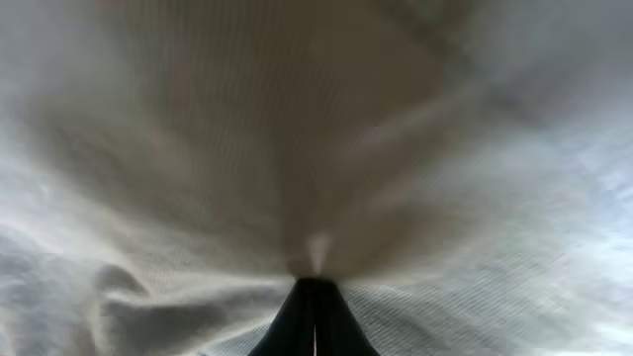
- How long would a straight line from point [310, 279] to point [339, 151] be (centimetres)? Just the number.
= 4
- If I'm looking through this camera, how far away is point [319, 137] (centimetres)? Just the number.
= 7
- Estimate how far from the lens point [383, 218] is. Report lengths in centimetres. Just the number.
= 8
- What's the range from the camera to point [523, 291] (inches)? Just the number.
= 4
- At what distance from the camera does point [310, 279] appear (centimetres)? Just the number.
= 9
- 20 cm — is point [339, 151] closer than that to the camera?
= yes
